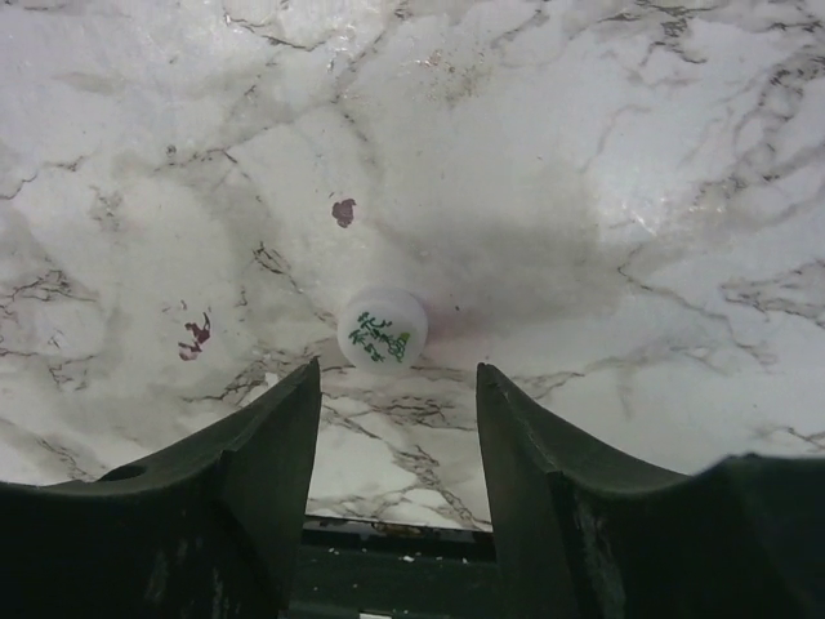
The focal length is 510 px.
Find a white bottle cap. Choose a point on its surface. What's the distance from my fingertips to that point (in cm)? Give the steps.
Where the fingertips would meet: at (396, 379), depth ≈ 14.9 cm
White bottle cap: at (382, 325), depth ≈ 16.7 cm
Ahead = object depth - fingertip depth = 16.7 - 14.9 = 1.8 cm
Right of the fingertips ≈ -0.5 cm
Down from the fingertips ≈ -1.5 cm
Total distance = √(ahead² + right² + down²) = √(1.8² + (-0.5)² + (-1.5)²) = 2.4 cm
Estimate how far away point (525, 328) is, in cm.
17.2
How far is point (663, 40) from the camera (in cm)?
13.0
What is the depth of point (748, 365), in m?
0.165
